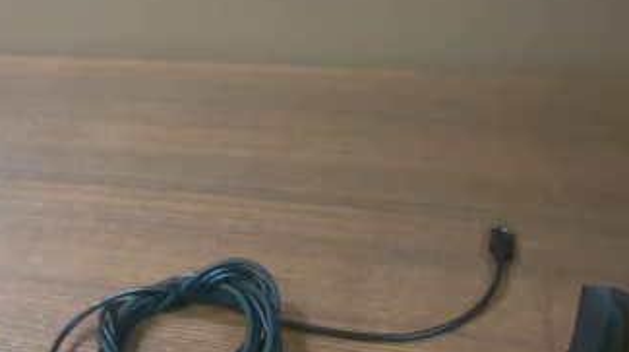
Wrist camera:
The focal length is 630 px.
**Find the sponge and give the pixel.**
I can't answer that: there isn't a sponge in the photo.

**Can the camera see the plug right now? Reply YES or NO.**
YES

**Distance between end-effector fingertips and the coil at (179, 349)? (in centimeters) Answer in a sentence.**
The gap is 25.3 cm.

